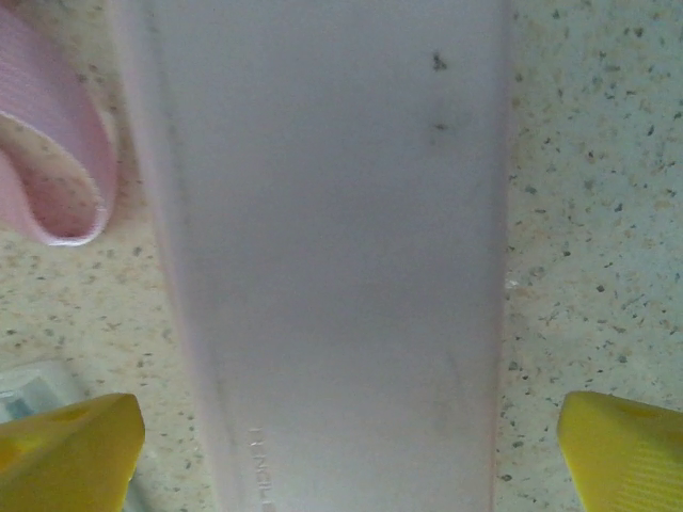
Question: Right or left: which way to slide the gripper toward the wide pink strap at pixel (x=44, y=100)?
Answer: Left

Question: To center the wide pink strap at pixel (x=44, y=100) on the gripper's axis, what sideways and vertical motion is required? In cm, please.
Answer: 8.1 centimeters left, 6.2 centimeters up

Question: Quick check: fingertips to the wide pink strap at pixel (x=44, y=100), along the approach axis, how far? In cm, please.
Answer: Approximately 4.9 centimeters

